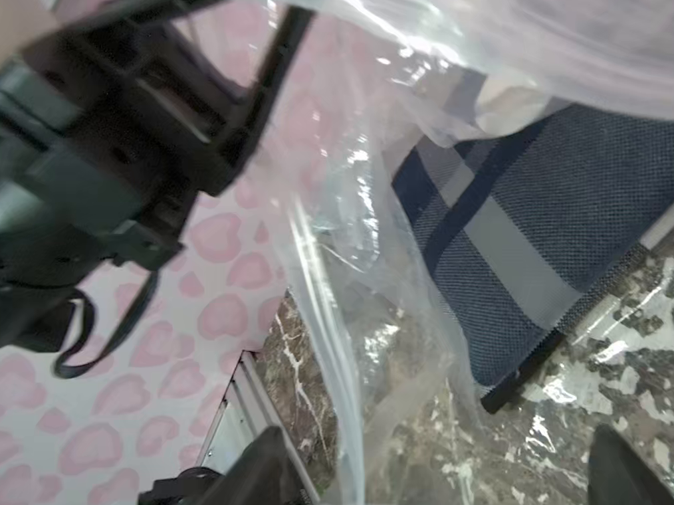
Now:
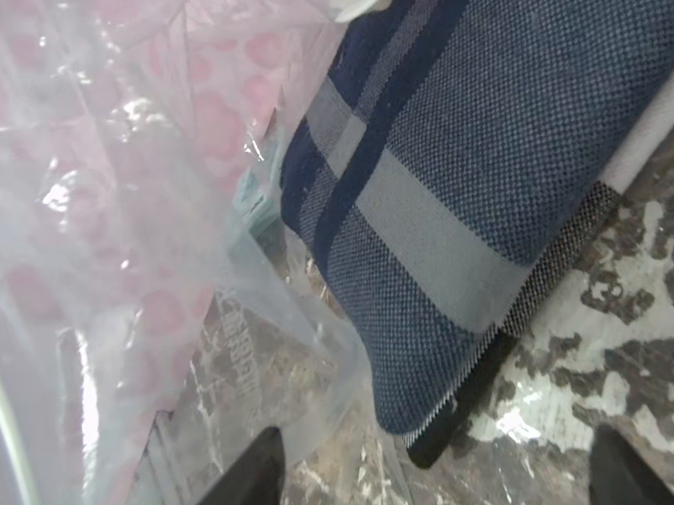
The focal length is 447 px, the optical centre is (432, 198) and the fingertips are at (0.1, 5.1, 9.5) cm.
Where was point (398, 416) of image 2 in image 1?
[487, 374]
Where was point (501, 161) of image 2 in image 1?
[574, 224]
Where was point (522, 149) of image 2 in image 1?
[589, 219]
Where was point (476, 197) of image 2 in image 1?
[555, 244]
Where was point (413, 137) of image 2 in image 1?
[512, 194]
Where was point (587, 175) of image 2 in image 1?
[629, 242]
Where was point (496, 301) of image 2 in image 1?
[560, 311]
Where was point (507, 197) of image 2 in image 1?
[575, 248]
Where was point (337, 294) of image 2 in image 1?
[442, 288]
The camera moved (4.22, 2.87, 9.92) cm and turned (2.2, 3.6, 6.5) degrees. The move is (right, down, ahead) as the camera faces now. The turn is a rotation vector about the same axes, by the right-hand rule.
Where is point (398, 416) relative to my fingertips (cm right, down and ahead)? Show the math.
Same point in image 1: (487, 374)
Lens distortion: small
With the camera's turn undone = (487, 374) rotated by (-2.2, -3.6, -6.5) degrees = (480, 387)
Disparity in x = 480 - 398 = 82 px
Pixels from centre = 480 - 432 = 48 px
Depth = (focal length · move right - pixels from centre · move ahead) / disparity = (447 · 4.22 - 48 · 9.92) / 82 = (1886.34 - 476.16) / 82 = 1410.18 / 82 = 17.2 cm
Right of the camera ≈ -1.3 cm
Down from the camera ≈ 7.8 cm
From the fingertips = (right, down, depth) - fingertips = (-1.3, 7.8, 17.2) - (0.1, 5.1, 9.5) = (-1.4, 2.7, 7.7) cm
Between the fingers? no
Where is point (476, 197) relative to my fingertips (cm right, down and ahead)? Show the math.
Same point in image 1: (555, 244)
Lens distortion: small
With the camera's turn undone = (555, 244) rotated by (-2.2, -3.6, -6.5) degrees = (531, 248)
Disparity in x = 531 - 476 = 55 px
Pixels from centre = 531 - 432 = 99 px
Depth = (focal length · move right - pixels from centre · move ahead) / disparity = (447 · 4.22 - 99 · 9.92) / 55 = (1886.34 - 982.08) / 55 = 904.26 / 55 = 16.4 cm
Right of the camera = (x - centre x) · depth / focal length = (476 - 432) · 16.4 / 447 = 1.6 cm
Down from the camera = (y - centre y) · depth / focal length = (197 - 198) · 16.4 / 447 = 0.0 cm
From the fingertips = (right, down, depth) - fingertips = (1.6, 0.0, 16.4) - (0.1, 5.1, 9.5) = (1.5, -5.1, 6.9) cm
Between the fingers? no
